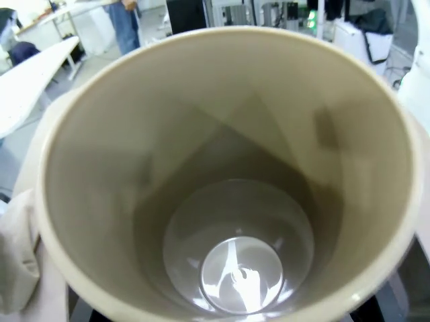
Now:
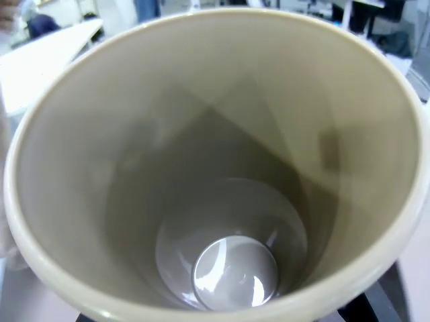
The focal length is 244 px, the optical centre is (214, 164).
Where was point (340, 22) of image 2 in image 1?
[316, 9]
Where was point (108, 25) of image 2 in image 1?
[88, 43]
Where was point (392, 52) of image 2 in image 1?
[371, 31]
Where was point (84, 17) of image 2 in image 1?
[63, 39]
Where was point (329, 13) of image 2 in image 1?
[304, 1]
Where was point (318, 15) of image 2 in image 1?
[293, 3]
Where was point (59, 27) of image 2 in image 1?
[39, 51]
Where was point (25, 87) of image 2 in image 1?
[8, 110]
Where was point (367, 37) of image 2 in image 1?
[345, 21]
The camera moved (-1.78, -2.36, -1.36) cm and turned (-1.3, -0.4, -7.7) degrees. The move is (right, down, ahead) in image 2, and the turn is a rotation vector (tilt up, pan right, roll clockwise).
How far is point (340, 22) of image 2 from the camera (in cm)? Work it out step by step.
In image 1: (316, 9)
Lens distortion: too large to triangulate
Depth ≈ 182.2 cm
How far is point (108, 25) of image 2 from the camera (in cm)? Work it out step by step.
In image 1: (88, 43)
Lens distortion: too large to triangulate
Depth ≈ 283.4 cm
